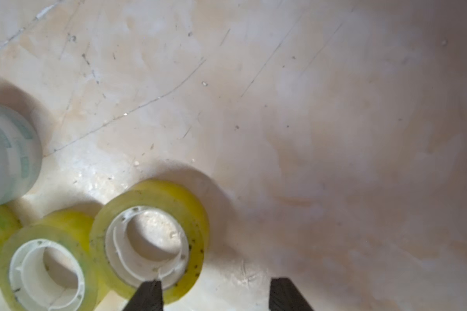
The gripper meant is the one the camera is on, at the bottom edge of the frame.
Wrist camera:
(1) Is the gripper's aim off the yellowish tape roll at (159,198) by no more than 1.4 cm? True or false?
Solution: false
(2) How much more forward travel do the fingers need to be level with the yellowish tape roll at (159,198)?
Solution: Looks like 25 mm.
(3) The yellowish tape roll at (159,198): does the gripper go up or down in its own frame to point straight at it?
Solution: It's up.
